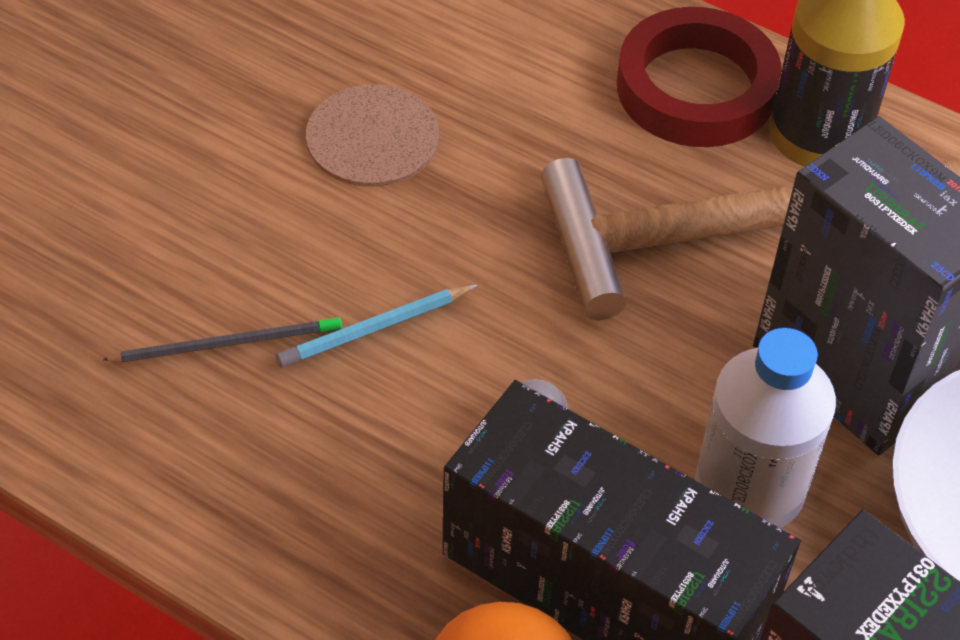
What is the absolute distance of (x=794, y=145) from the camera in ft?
3.73

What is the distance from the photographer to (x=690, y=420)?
3.358 ft

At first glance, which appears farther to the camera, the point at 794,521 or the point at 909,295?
the point at 794,521

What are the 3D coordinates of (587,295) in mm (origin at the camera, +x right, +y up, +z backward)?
(65, 15, -1050)

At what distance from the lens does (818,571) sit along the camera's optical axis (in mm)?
746

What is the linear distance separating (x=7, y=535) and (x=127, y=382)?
2.307 feet

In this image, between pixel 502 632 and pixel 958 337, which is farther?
pixel 958 337

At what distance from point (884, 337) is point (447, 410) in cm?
25.4

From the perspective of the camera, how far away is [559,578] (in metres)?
0.90

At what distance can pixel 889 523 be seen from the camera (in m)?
0.98

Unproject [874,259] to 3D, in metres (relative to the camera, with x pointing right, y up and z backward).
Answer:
(0.207, 0.032, -0.916)

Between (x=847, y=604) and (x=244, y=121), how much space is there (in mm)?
580

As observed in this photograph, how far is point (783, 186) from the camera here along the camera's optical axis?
110.4 cm

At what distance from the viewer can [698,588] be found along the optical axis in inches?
33.63

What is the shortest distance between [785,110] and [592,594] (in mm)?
386

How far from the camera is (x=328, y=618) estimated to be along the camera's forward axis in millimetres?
941

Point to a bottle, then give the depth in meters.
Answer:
[768, 426], 0.905 meters

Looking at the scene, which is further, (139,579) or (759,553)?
(139,579)
